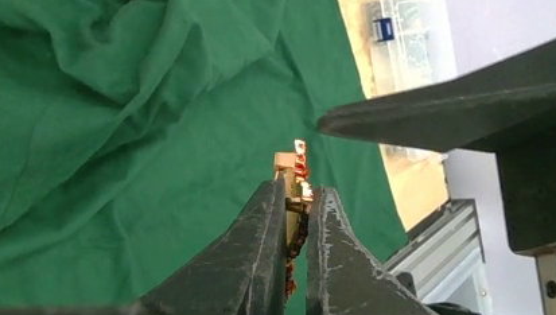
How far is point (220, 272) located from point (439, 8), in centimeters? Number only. 70.7
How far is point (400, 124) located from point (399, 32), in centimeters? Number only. 51.3
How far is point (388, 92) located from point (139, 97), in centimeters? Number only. 41.8
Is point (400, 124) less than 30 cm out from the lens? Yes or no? Yes
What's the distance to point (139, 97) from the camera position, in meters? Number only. 0.330
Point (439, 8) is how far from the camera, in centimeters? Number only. 72.8
